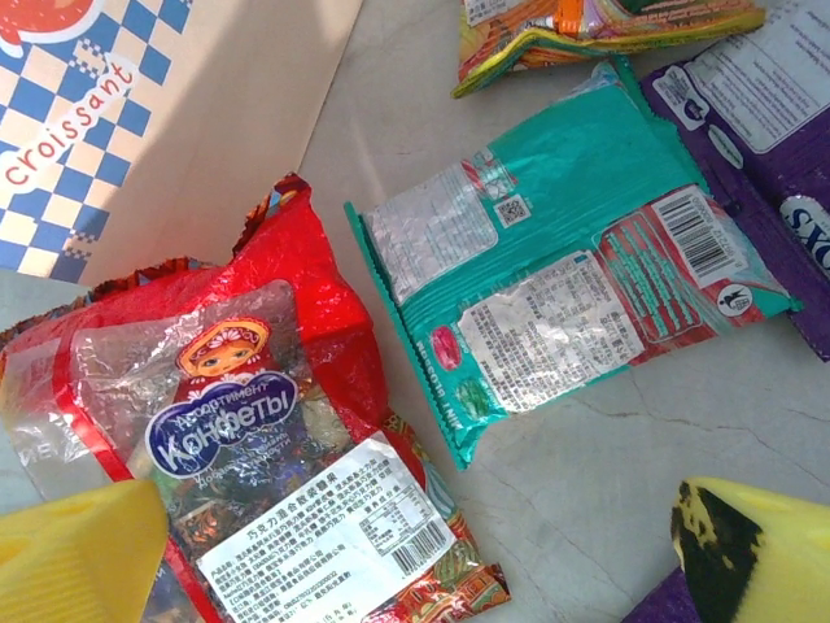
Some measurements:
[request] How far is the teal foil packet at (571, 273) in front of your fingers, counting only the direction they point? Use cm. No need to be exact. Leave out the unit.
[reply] 12
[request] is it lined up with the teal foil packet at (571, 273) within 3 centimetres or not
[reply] no
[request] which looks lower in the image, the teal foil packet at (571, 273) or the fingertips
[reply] the fingertips
